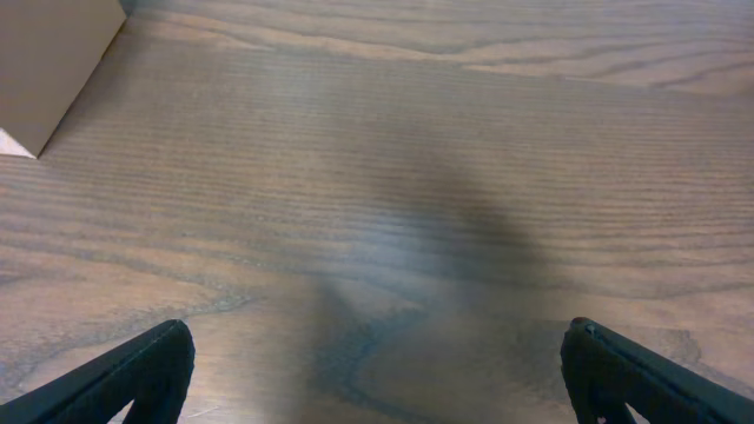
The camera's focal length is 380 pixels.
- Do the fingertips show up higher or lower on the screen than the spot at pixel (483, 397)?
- Higher.
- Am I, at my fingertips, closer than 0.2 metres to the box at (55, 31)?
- Nope.
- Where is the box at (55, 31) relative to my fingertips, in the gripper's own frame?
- Left 0.190 metres, then up 0.075 metres, then forward 0.176 metres.
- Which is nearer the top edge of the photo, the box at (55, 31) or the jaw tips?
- The box at (55, 31).
